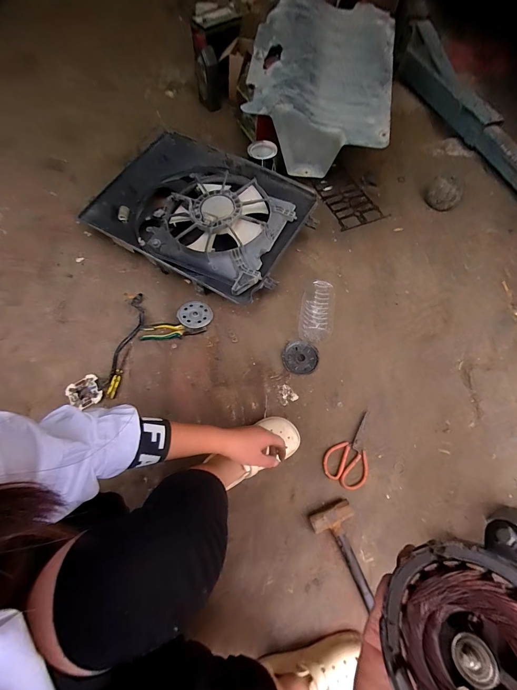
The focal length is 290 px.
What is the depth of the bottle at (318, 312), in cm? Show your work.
Edges: (320, 280), (312, 343)
Real size parallel to the image plane ≈ 19.3 cm
Size in pixels = √((320 − 312)² + (343 − 280)²) = 64 px
Distance from the camera = focal length × real size ÷ size in pixels = 290 × 19.3 ÷ 64 = 87.5 cm
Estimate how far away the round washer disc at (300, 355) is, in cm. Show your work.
Edges: (281, 357), (319, 357)
Real size parallel to the image plane ≈ 11.2 cm
Size in pixels = 319 − 281 = 38 px
Distance from the camera = focal length × real size ÷ size in pixels = 290 × 11.2 ÷ 38 = 85.5 cm
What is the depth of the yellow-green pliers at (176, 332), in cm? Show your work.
Edges: (140, 330), (206, 330)
Real size parallel to the image plane ≈ 20.2 cm
Size in pixels = 206 − 140 = 66 px
Distance from the camera = focal length × real size ÷ size in pixels = 290 × 20.2 ÷ 66 = 88.8 cm
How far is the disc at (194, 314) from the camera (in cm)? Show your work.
Edges: (176, 315), (213, 315)
Real size parallel to the image plane ≈ 11.7 cm
Size in pixels = 213 − 176 = 37 px
Distance from the camera = focal length × real size ÷ size in pixels = 290 × 11.7 ÷ 37 = 91.7 cm
